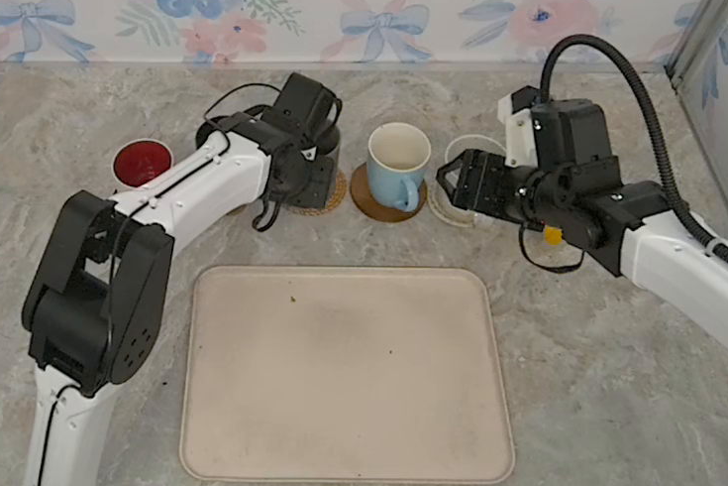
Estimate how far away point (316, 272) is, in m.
0.976
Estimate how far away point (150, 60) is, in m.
1.255
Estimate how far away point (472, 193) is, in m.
0.786
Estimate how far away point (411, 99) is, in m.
1.193
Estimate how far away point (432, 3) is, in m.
1.172
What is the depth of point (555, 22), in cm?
119.9
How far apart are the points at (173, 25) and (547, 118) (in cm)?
68.8
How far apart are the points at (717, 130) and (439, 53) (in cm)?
45.7
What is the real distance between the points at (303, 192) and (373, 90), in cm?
36.4
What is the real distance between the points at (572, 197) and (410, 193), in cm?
29.8
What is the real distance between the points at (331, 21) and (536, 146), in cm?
55.1
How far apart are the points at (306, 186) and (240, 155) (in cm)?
21.2
